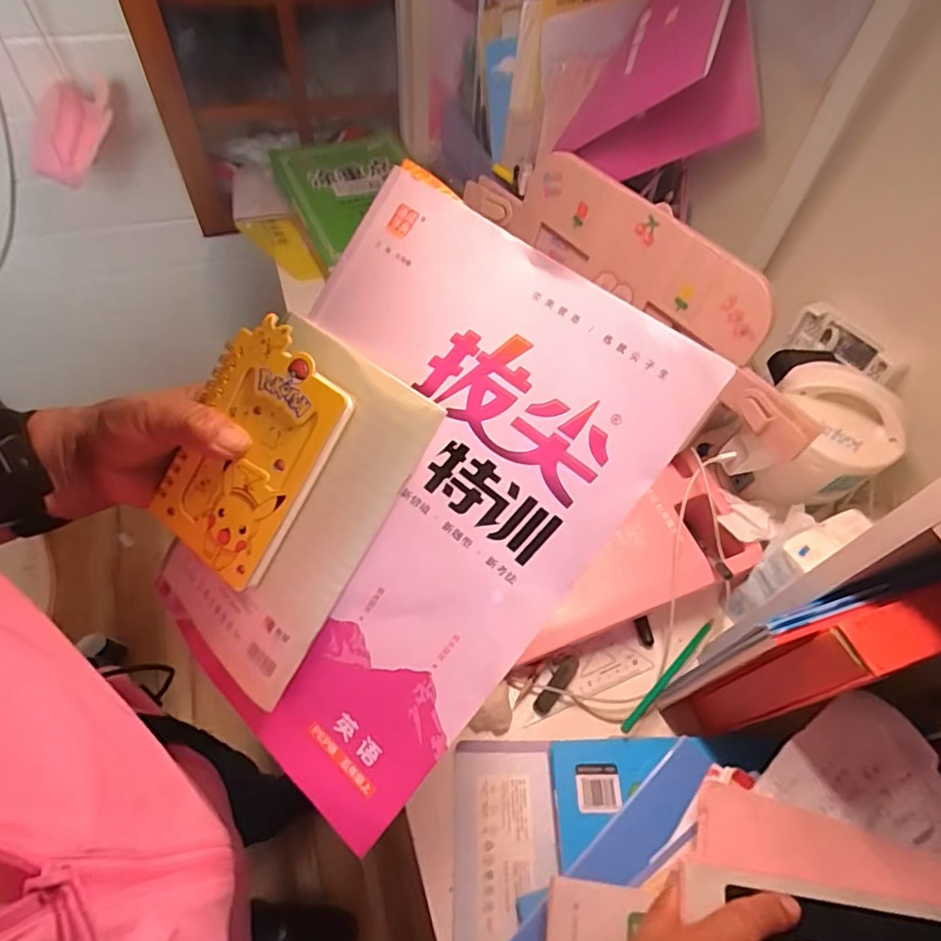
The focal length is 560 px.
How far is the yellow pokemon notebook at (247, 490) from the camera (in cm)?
30.7
